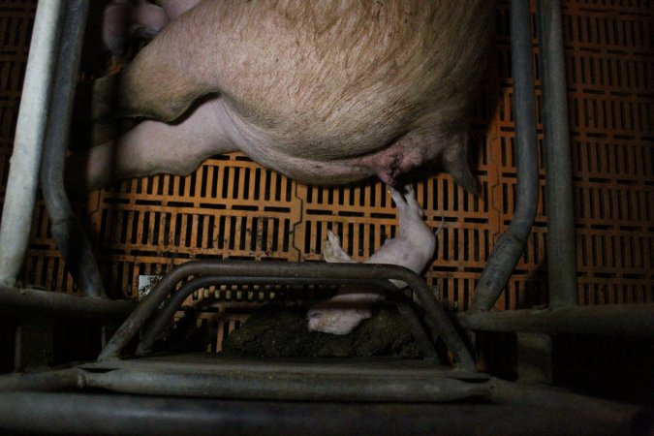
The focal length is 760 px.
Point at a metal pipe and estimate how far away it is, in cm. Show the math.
Location: (288, 384)
Endpoints: (84, 381), (488, 389)
Span in the image = √((488 − 84)² + (389 − 381)²) = 404 px
Actual span ≈ 50.0 cm
Distance from the camera = focal length × actual span ÷ span in the image = 760 × 50.0 ÷ 404 = 94.1 cm
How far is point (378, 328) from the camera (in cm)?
131.2
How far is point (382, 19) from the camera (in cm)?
112.1
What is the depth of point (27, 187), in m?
0.898
